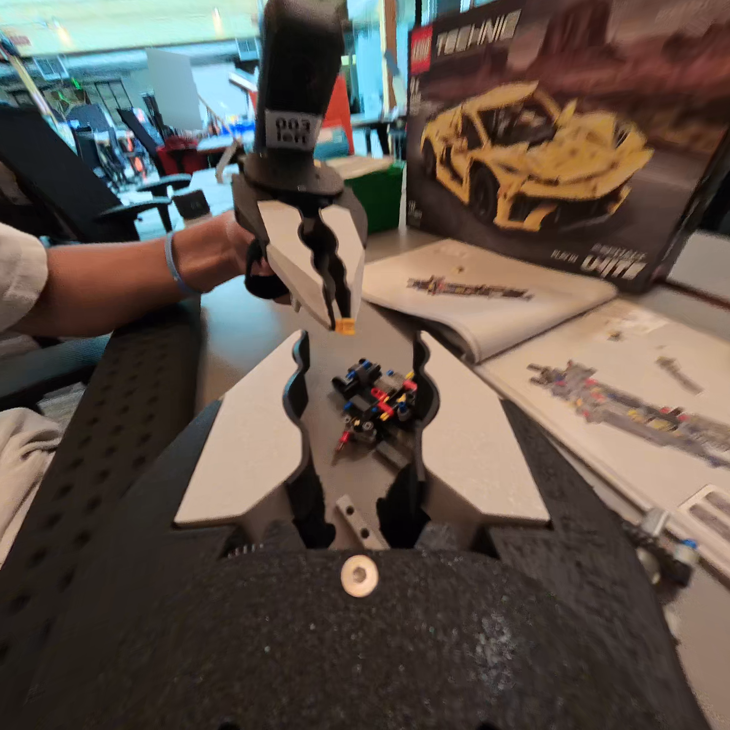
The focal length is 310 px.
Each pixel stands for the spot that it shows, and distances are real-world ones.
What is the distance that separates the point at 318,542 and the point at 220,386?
182 mm

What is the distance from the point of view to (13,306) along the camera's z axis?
0.293 metres

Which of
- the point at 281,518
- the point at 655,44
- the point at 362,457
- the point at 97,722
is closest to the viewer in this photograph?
the point at 97,722

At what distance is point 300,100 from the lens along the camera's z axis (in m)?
0.199

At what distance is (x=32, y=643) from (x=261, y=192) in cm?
26.7

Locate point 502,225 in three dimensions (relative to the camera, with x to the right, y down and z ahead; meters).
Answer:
(0.189, -0.192, 0.421)

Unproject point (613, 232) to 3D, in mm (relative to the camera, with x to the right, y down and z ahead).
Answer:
(261, -140, 323)

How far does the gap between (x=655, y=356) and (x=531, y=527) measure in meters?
0.288

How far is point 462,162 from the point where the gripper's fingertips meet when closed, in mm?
409

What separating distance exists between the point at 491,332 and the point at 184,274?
1.005 ft

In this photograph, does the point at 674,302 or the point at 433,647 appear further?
the point at 674,302

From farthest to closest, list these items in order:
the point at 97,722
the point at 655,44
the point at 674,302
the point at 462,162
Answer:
the point at 462,162, the point at 674,302, the point at 655,44, the point at 97,722

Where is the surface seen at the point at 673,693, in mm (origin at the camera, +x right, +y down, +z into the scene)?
(42, 44, 41)

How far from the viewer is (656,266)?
311 millimetres

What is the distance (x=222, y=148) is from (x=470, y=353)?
9.477 feet

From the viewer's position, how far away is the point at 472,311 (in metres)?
0.299

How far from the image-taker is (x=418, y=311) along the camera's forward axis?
313 millimetres

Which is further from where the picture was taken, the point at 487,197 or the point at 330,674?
the point at 487,197

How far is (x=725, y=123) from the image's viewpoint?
237 mm

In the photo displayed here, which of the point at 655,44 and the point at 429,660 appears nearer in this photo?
the point at 429,660

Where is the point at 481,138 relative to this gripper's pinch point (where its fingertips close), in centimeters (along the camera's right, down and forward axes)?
(15.1, -27.6, 24.2)

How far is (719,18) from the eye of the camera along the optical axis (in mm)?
220

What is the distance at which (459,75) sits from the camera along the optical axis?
1.262 feet

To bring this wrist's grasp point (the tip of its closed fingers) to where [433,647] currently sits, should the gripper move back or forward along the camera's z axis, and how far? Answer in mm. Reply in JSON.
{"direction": "back", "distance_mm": 110}

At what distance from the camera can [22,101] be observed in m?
4.357

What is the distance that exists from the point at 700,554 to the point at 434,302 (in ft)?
0.872

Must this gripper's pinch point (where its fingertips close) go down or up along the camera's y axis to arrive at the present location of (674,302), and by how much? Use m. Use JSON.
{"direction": "up", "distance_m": 0.050}
